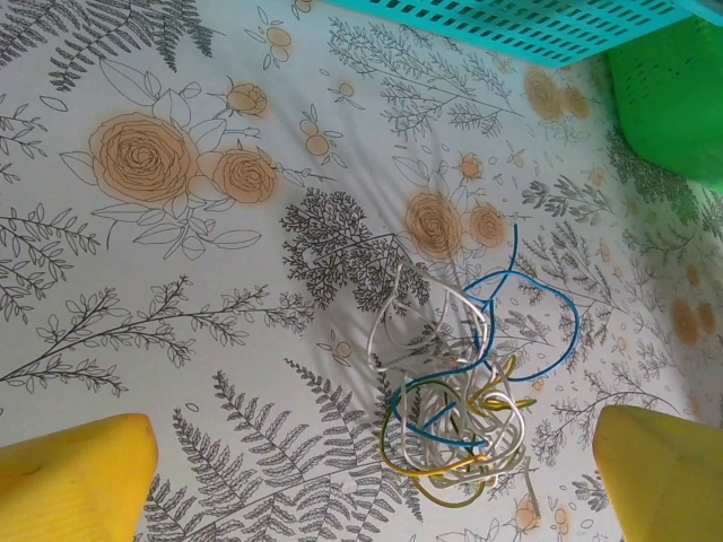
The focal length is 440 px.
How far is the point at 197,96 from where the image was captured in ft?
0.641

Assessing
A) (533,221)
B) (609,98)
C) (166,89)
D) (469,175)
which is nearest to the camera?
(166,89)

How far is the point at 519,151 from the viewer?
0.304 metres

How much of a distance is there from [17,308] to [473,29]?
0.924 feet

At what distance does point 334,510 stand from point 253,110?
183 mm

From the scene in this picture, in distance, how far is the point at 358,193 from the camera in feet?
0.744

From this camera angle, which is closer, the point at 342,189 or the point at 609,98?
the point at 342,189

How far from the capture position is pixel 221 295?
0.180 meters

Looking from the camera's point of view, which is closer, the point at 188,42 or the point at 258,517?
the point at 258,517

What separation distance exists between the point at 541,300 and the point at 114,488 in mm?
253

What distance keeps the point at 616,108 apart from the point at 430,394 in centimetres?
33.0

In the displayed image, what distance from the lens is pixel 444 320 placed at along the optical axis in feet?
0.769

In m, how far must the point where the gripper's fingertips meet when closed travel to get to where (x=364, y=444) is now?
0.110

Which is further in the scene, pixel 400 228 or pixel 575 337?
pixel 575 337

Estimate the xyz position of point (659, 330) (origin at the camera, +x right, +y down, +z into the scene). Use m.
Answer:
(0.228, 0.045, 0.338)

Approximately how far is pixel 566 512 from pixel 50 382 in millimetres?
259

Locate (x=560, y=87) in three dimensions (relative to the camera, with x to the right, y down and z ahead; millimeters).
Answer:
(158, -149, 352)

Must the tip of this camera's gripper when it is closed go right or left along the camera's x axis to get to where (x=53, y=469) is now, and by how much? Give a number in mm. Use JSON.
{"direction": "left", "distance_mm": 52}

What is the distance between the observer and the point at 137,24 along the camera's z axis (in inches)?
7.46

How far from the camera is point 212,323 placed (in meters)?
0.176

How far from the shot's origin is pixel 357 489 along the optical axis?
0.188 m

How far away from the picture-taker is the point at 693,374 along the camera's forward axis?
0.347 metres

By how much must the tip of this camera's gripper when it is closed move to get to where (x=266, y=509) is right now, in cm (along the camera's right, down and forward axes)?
(-4.0, 5.8, 7.5)

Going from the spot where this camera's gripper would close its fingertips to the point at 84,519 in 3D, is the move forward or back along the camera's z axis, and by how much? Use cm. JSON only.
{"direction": "back", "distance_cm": 2.0}

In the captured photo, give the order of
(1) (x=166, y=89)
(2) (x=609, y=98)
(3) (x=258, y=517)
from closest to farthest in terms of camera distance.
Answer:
(3) (x=258, y=517) → (1) (x=166, y=89) → (2) (x=609, y=98)

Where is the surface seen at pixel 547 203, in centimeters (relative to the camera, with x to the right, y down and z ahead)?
(12.7, -4.7, 30.5)

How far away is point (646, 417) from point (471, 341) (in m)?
0.158
